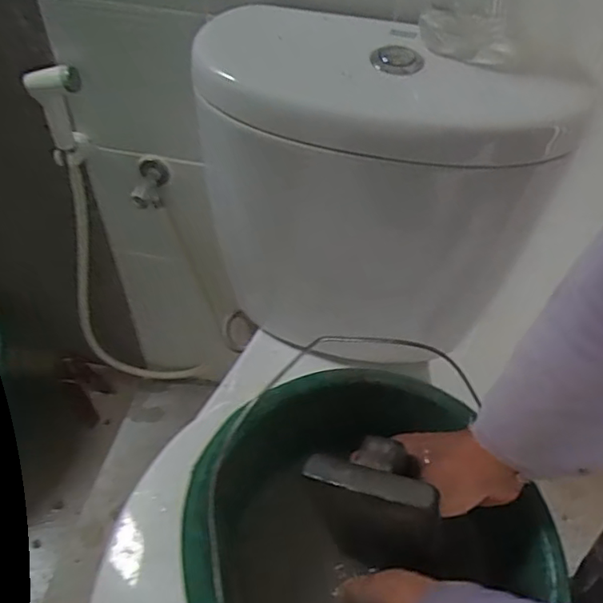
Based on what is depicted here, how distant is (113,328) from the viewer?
1018 millimetres

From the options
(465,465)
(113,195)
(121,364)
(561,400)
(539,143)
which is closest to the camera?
(561,400)

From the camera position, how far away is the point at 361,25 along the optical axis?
55.6cm

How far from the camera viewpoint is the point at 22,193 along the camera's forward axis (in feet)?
2.607

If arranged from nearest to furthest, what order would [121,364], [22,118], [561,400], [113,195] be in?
[561,400]
[22,118]
[113,195]
[121,364]

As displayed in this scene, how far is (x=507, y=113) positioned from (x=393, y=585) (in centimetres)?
38.5

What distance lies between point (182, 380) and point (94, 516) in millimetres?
276

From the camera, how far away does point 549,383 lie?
36.4 centimetres

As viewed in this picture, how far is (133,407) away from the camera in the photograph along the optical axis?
3.494 feet

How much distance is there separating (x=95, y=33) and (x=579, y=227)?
0.562 m

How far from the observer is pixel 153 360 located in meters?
1.079

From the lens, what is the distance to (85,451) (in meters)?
1.051

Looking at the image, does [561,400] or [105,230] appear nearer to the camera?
[561,400]

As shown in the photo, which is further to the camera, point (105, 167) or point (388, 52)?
point (105, 167)

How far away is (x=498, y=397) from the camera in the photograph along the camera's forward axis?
15.31 inches

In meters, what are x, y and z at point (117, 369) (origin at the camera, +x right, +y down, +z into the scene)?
(-0.341, 0.126, 1.090)

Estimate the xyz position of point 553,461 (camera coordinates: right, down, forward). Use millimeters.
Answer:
(169, 107, 395)

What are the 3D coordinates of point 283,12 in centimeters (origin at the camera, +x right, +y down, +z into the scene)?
(-1.7, -27.0, 54.7)

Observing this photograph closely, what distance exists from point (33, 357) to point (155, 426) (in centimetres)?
25.3

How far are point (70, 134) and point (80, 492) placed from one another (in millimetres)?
612

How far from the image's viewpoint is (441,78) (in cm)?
51.7

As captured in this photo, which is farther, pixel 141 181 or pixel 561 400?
pixel 141 181

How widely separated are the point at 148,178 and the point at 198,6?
0.235 m
